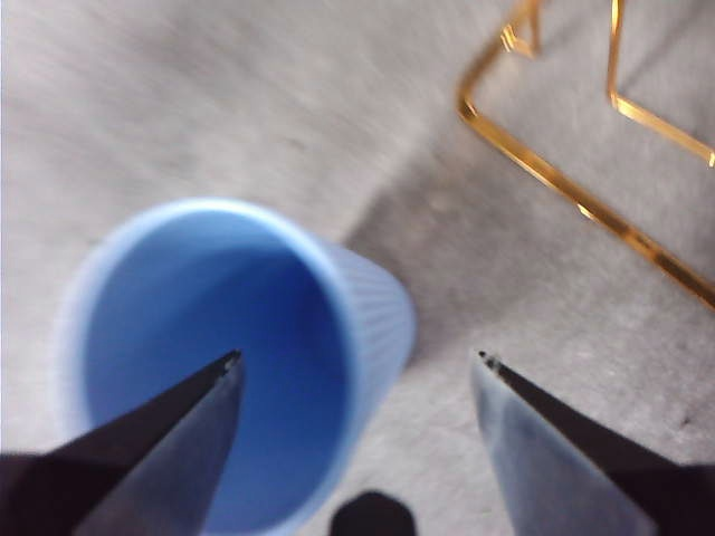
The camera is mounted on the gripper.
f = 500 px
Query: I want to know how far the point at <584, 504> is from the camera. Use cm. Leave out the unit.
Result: 8.3
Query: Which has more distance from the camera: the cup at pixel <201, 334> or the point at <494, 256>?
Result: point at <494, 256>
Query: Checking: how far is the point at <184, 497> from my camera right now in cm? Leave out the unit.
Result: 9.6
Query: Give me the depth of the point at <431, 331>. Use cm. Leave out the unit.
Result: 21.1
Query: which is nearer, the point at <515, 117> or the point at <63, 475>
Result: point at <63, 475>
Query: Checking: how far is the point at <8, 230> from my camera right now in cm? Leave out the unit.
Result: 28.5
